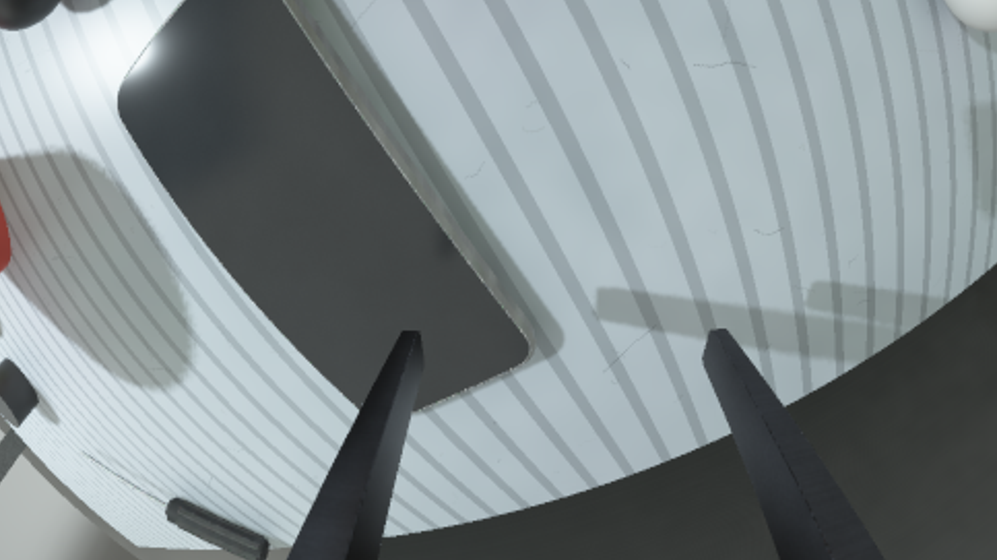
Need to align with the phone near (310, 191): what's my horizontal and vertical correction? Slide 6.8 centimetres left and 3.0 centimetres up.
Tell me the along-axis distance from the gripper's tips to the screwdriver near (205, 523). Approx. 1.8 centimetres.
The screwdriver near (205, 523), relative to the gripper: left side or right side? Hmm, left.
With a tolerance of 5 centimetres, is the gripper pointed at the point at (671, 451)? nope
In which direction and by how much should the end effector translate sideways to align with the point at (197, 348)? Just about 14.4 centimetres left.
